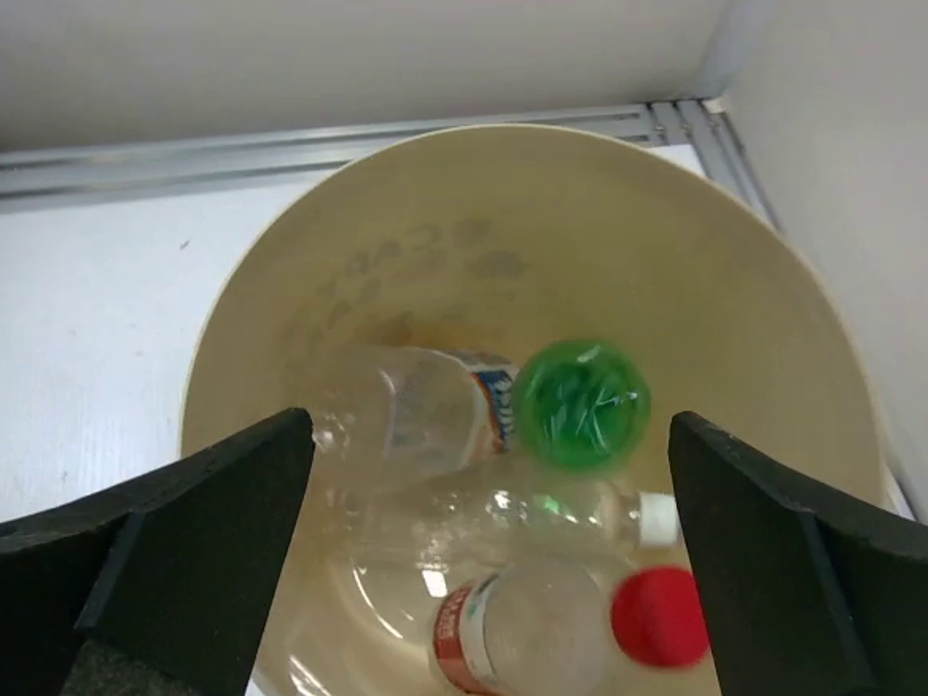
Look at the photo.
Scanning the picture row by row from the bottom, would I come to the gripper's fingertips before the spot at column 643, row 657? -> no
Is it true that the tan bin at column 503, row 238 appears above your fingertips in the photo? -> yes
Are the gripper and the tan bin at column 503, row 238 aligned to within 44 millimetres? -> no
